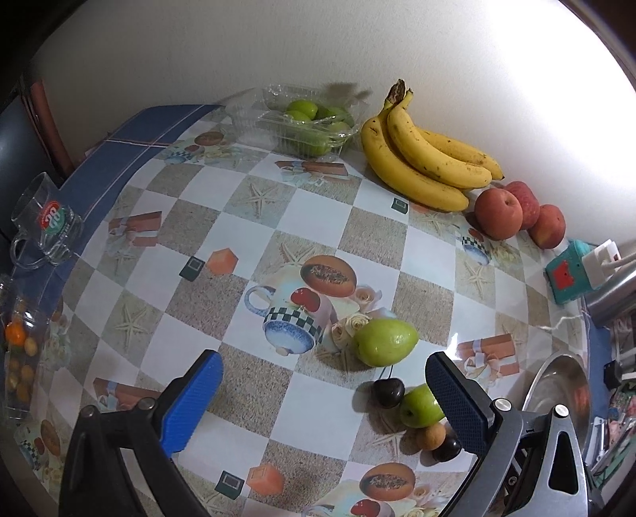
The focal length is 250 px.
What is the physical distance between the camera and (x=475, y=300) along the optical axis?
0.773ft

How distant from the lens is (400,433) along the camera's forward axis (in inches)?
6.87

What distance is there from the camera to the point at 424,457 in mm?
165

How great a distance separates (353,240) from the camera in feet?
0.814

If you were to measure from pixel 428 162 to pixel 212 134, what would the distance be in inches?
12.87

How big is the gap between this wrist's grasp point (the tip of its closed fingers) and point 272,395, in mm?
86

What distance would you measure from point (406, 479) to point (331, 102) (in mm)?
495

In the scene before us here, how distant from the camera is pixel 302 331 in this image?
0.206 meters

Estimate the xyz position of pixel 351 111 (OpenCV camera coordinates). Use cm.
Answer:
(4.7, -26.2, 31.4)

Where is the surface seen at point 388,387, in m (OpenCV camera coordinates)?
(0.052, 0.084, 0.173)

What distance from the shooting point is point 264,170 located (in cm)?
28.0

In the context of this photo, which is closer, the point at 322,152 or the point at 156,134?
the point at 322,152

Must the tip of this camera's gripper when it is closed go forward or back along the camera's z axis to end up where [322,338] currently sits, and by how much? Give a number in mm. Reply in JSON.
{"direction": "forward", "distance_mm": 75}

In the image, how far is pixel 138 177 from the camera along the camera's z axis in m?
0.254

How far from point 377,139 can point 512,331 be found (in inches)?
11.44

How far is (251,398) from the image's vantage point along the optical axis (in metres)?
0.176

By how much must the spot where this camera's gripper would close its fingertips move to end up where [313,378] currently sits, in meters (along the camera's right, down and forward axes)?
(-0.007, 0.046, 0.059)

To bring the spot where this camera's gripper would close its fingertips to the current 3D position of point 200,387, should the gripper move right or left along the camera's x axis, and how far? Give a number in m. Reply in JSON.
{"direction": "left", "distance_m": 0.049}

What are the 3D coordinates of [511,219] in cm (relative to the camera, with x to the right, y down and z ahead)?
(24.8, -7.9, 24.2)

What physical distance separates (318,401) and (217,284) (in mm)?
137

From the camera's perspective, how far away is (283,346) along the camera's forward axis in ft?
0.652

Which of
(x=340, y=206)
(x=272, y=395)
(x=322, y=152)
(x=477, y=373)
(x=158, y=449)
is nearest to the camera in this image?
(x=158, y=449)

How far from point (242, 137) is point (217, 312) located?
26.9 cm

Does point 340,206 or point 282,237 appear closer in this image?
point 282,237

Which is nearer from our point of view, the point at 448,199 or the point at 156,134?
the point at 448,199

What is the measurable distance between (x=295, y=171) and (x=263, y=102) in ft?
0.571

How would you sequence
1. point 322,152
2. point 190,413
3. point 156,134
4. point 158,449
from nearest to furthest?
point 158,449
point 190,413
point 322,152
point 156,134
